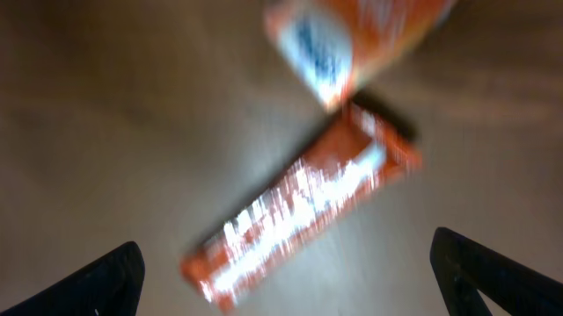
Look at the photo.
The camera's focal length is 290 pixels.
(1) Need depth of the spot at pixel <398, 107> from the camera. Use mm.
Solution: Approximately 157mm.
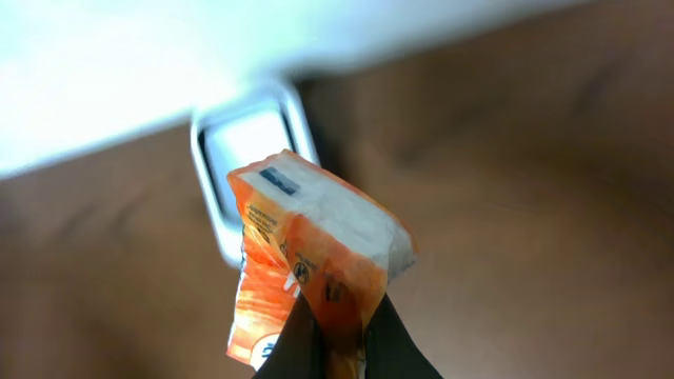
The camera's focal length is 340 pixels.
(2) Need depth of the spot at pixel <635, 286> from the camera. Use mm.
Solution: Approximately 214mm.
